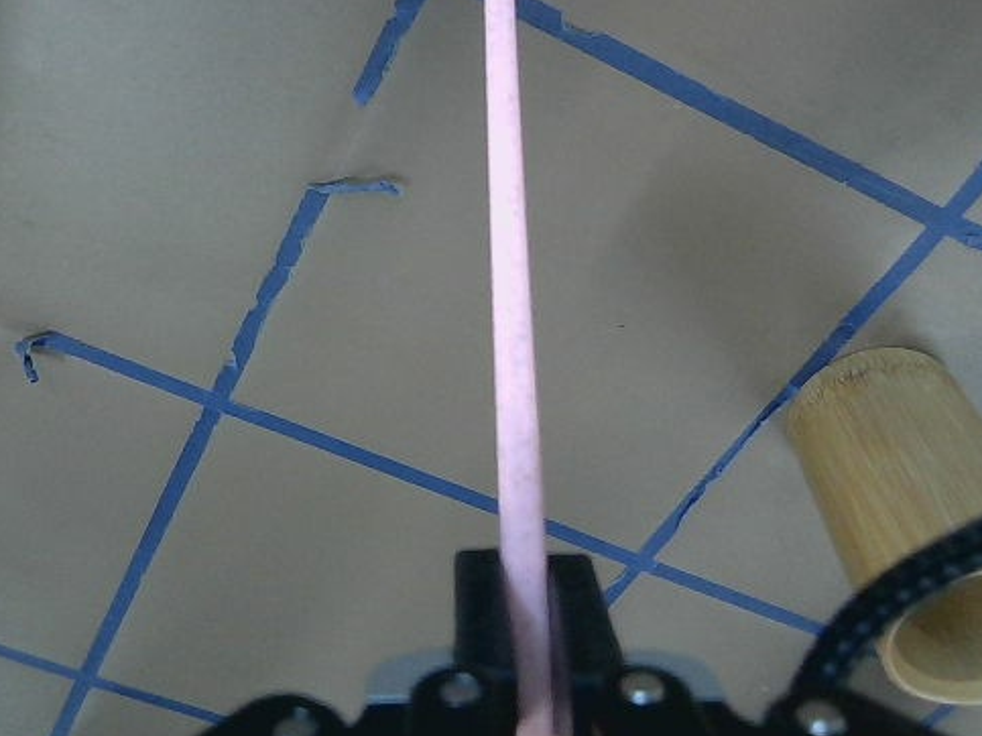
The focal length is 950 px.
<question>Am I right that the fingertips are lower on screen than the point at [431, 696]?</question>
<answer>No.</answer>
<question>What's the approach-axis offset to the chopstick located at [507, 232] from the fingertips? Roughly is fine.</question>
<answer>3 centimeters.</answer>
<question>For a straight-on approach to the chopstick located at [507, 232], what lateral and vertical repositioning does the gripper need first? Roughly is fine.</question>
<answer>Left 0 centimeters, up 6 centimeters.</answer>
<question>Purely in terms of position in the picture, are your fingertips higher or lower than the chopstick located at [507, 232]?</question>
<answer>Lower.</answer>
